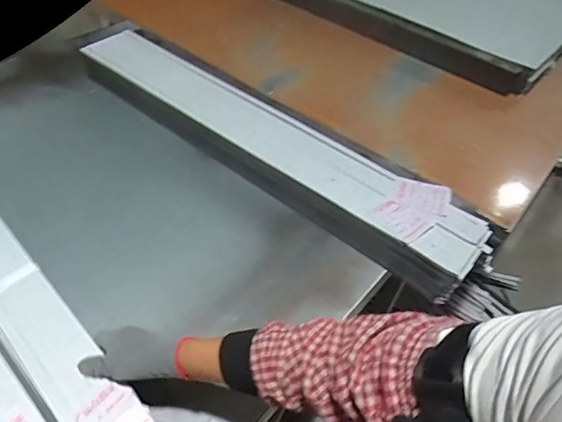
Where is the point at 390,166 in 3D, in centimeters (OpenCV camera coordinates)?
(21.2, -8.6, 84.9)

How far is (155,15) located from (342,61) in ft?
2.822

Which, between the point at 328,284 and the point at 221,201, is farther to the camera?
the point at 221,201

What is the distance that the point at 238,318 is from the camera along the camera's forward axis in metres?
0.704

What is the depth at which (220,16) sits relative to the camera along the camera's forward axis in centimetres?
156.7

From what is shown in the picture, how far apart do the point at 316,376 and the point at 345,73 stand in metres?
1.127

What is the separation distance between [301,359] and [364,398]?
84 mm

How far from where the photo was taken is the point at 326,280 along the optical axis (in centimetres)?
75.8

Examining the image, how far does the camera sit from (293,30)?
4.478 feet

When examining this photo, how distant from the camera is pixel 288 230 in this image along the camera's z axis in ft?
2.676

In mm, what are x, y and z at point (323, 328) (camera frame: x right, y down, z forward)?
(40, 113, 418)

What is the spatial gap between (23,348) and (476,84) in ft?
3.972

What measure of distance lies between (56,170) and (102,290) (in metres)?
0.428

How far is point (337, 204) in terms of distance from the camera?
778 mm

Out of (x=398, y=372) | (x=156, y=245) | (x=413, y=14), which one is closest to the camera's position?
(x=398, y=372)

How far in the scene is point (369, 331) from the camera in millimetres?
357

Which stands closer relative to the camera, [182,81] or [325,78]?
[182,81]

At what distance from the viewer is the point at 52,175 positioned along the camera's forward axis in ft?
3.408

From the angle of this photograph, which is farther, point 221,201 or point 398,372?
point 221,201

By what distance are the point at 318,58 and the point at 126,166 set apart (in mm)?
680

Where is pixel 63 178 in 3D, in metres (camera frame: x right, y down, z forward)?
(-0.520, -0.077, 1.044)

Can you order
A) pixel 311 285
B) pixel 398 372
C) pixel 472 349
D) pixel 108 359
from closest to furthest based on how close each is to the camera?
pixel 472 349 → pixel 398 372 → pixel 108 359 → pixel 311 285

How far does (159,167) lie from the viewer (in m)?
1.042
